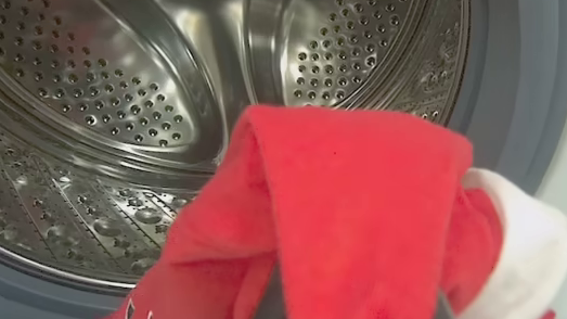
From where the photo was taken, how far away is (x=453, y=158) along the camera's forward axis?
0.273 feet

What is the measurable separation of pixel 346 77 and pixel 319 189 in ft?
1.566

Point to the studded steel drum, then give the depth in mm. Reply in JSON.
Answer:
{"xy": [91, 50], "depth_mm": 515}

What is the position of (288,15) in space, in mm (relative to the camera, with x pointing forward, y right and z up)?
(514, 5, 141)

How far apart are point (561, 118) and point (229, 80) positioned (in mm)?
392

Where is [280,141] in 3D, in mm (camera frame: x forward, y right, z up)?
(86, 0, 3)

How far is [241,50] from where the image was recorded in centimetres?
54.0

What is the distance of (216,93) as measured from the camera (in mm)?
568

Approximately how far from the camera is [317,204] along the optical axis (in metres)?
0.077

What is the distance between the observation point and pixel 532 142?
215 millimetres

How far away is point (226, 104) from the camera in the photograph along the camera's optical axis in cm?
55.6

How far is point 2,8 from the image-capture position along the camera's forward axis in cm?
46.1

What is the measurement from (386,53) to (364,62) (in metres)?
0.024

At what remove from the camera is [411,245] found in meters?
0.073
